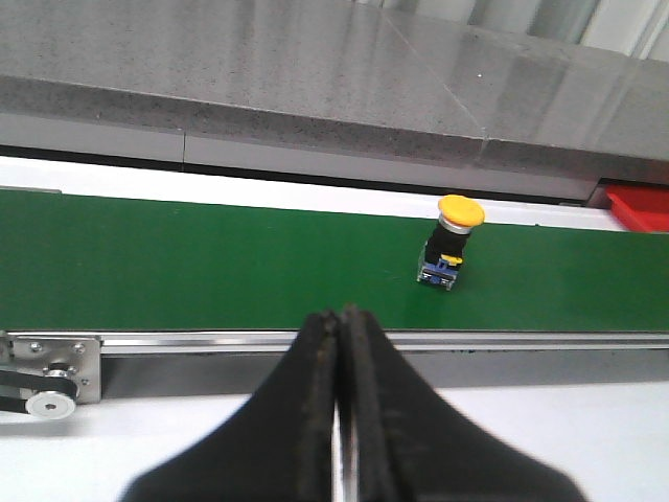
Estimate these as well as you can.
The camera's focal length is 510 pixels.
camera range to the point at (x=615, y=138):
0.757 m
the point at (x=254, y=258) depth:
0.417 m
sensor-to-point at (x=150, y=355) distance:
0.347 m
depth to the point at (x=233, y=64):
0.679 m
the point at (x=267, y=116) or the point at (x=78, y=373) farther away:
the point at (x=267, y=116)
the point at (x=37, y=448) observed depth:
0.330 m
